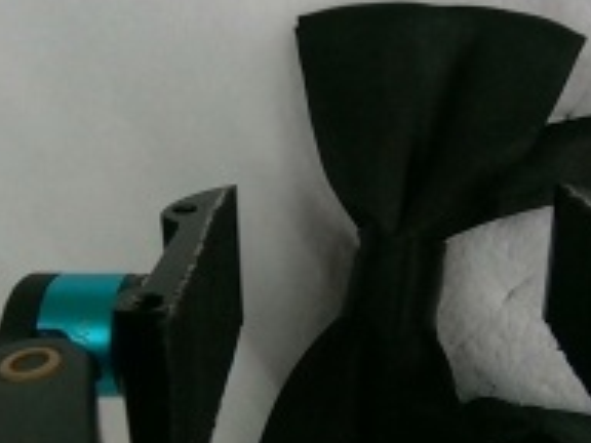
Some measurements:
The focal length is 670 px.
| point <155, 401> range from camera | 6.7 centimetres |
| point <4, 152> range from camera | 12.6 centimetres |
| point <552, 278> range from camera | 9.2 centimetres |
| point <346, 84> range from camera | 11.4 centimetres |
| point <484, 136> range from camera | 9.9 centimetres |
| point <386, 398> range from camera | 9.5 centimetres |
